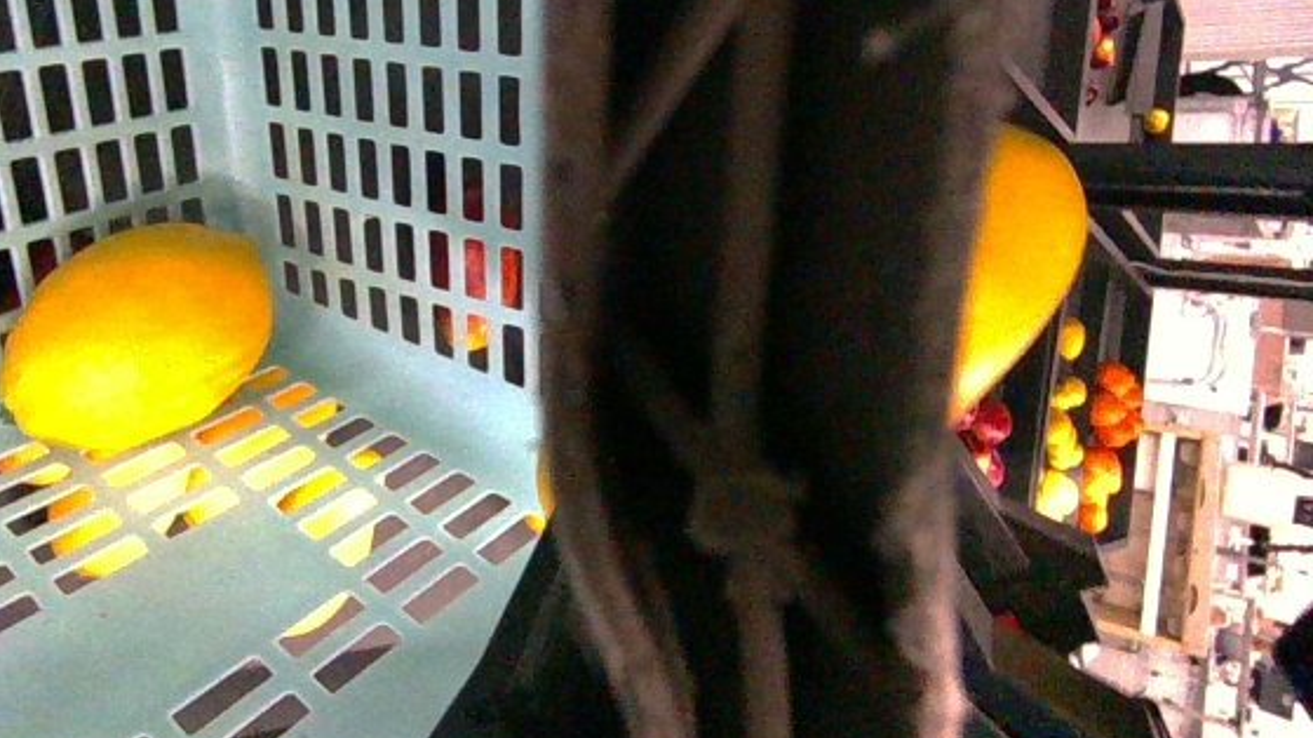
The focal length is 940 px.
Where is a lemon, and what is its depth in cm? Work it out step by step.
Location: (135, 332)
Opposite edges: (96, 243), (172, 433)
Size in pixels = √((172 - 96)² + (433 - 243)²) = 205 px
Actual size ≈ 6.4 cm
Depth = focal length × actual size / size in pixels = 940 × 6.4 / 205 = 29.3 cm
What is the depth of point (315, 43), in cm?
30.3
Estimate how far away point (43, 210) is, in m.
0.295
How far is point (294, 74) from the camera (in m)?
0.314
